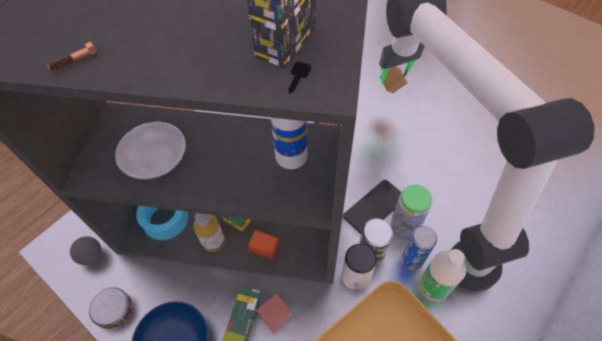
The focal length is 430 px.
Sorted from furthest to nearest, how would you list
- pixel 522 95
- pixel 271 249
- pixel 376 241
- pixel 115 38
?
pixel 271 249 > pixel 376 241 > pixel 522 95 > pixel 115 38

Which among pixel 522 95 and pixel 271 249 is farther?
pixel 271 249

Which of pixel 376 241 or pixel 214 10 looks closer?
pixel 214 10

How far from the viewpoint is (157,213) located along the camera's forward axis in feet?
3.549

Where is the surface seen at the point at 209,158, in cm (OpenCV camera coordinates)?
(-17.3, -2.2, 81.5)

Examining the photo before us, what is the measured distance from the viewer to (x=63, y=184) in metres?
0.787

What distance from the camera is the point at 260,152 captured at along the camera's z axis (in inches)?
32.29

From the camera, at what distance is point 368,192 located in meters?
1.114

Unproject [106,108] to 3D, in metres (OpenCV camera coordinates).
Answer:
(-0.397, -0.127, 0.886)

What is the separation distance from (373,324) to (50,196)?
1520mm

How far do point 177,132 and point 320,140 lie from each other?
0.270 metres

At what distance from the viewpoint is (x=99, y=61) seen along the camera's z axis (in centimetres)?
54.5

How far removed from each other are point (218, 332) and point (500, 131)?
69.5 centimetres

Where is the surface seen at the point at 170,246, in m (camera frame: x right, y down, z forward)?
(-0.311, 0.180, 1.034)

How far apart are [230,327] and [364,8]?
0.676 m

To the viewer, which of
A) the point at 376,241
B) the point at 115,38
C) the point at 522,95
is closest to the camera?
the point at 115,38

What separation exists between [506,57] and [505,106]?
0.801 meters

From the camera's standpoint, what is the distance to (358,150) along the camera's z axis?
1.192 m

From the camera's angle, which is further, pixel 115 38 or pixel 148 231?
pixel 148 231

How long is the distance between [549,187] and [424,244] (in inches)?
18.00

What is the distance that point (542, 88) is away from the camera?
51.19 inches

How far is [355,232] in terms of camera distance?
3.484 feet

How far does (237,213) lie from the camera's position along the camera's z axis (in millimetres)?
752
